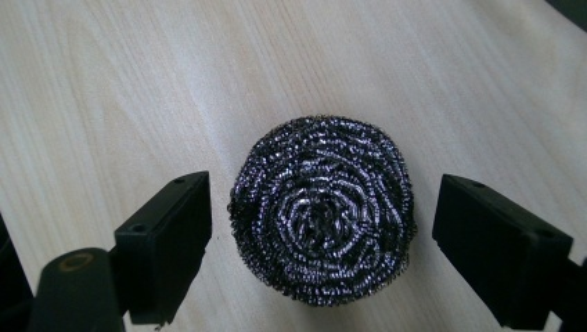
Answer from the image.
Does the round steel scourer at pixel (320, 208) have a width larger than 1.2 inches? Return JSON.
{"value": true}
